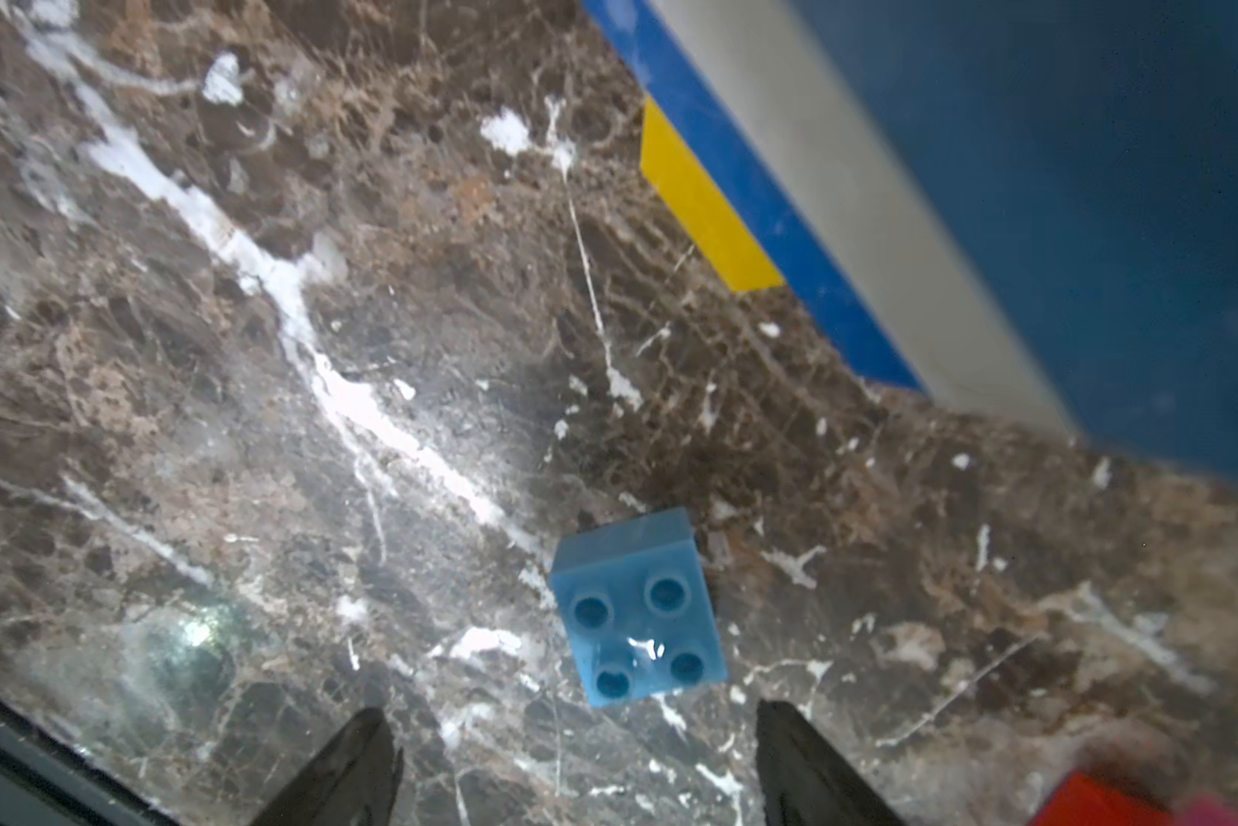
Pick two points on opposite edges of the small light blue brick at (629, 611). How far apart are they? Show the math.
True span ≈ 3.1 cm
Endpoints: (564, 629), (708, 591)
Apparent span = √((708 − 564)² + (629 − 591)²) = 149 px
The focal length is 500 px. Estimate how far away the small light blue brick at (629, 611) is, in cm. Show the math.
Distance from the camera = focal length × true span / apparent span = 500 × 3.1 / 149 = 10.4 cm
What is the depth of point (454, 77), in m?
0.10
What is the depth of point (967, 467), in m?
0.11
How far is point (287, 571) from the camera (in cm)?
13.7
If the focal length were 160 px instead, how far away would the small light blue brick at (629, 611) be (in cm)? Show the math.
Distance from the camera = focal length × true span / apparent span = 160 × 3.1 / 149 = 3.3 cm
